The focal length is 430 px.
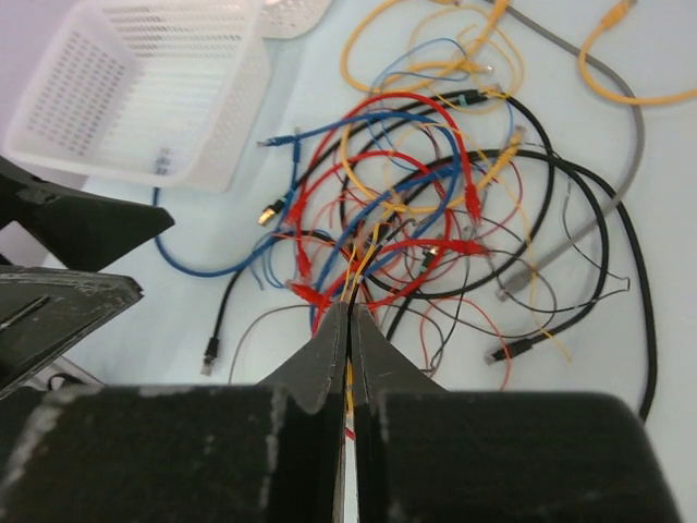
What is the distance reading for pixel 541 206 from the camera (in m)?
0.419

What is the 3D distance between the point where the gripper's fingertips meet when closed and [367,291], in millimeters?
304

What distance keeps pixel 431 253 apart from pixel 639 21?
32.4 centimetres

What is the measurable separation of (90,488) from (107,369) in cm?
60.9

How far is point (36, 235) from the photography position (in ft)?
0.848

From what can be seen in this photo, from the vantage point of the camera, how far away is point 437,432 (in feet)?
0.103

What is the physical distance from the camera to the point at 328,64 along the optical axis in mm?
558

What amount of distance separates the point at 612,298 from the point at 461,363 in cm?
14.7

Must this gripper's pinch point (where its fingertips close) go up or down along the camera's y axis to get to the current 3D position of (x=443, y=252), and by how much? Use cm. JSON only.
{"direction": "up", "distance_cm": 2.9}

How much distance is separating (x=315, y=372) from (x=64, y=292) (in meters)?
0.151

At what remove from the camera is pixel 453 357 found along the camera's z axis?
0.409 meters

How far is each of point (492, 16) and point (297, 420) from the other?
55.4 cm

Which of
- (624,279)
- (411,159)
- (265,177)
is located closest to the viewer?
(624,279)

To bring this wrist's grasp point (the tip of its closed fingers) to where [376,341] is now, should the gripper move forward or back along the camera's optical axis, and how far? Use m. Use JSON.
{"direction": "back", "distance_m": 0.045}

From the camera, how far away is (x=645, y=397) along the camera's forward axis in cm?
34.7

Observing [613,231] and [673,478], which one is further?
[613,231]

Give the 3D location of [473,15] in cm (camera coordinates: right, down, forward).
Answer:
(14.4, -29.8, 50.6)

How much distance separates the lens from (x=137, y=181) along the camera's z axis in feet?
1.552

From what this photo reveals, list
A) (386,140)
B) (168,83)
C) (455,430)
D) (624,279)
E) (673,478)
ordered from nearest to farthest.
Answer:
(455,430)
(673,478)
(624,279)
(386,140)
(168,83)

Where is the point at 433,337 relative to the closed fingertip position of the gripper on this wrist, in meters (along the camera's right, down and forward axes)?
(0.081, 0.055, 0.271)

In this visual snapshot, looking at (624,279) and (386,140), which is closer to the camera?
(624,279)

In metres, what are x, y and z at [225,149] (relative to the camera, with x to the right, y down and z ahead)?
(-0.154, -0.138, 0.514)

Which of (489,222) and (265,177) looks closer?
(489,222)

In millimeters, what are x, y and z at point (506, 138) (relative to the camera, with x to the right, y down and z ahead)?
(163, -133, 449)

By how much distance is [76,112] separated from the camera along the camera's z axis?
631 millimetres

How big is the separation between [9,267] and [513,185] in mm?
410

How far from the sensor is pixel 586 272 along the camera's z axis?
390 millimetres
